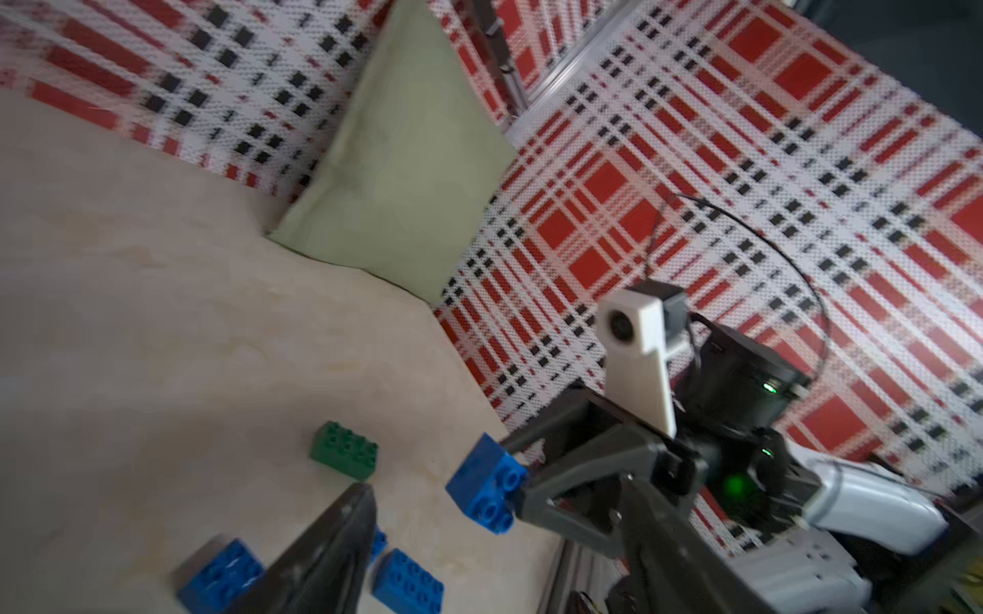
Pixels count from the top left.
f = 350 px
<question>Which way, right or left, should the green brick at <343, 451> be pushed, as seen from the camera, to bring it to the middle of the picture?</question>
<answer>Right</answer>
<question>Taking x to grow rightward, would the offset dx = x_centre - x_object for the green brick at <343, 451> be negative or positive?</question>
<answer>Positive</answer>
